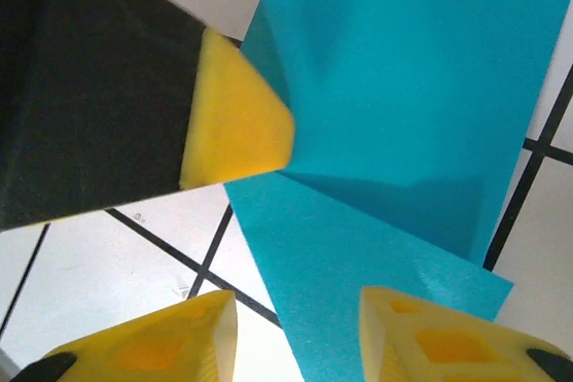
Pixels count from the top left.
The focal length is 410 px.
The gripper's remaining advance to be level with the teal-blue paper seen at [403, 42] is 0.086 m.
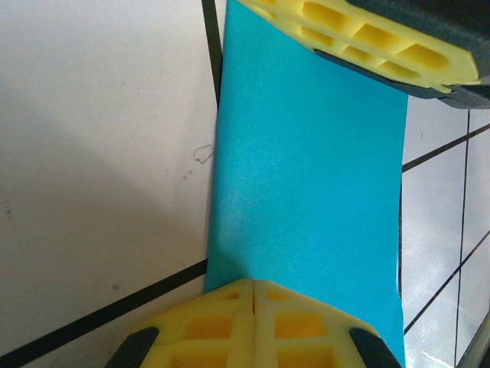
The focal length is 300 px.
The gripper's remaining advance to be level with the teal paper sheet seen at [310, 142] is 0.031 m.
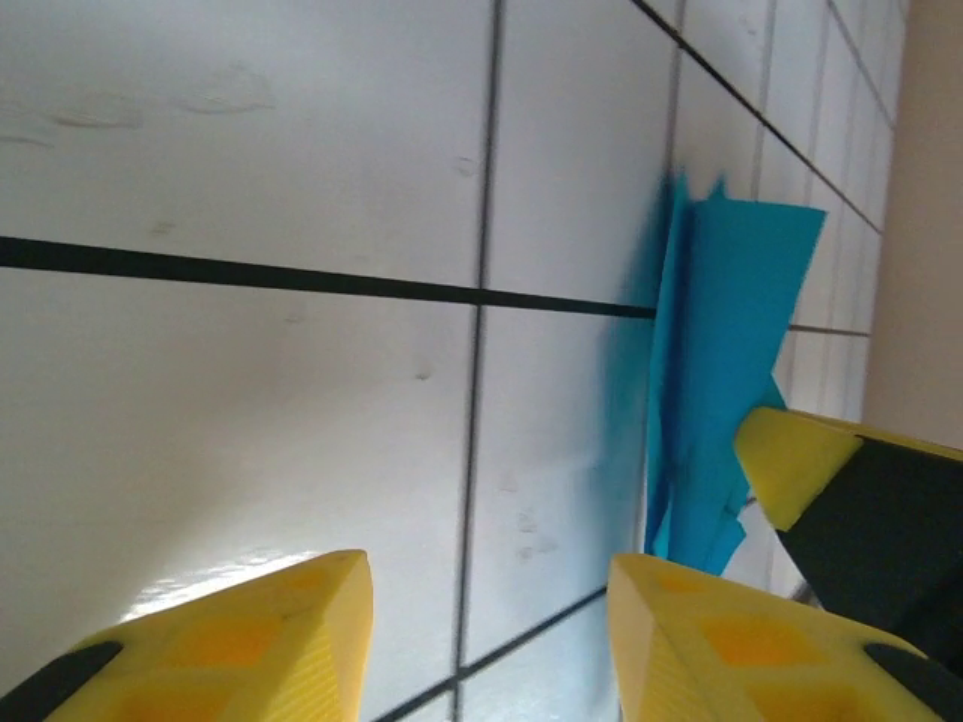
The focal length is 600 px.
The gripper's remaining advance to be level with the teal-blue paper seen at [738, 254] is 0.128 m.
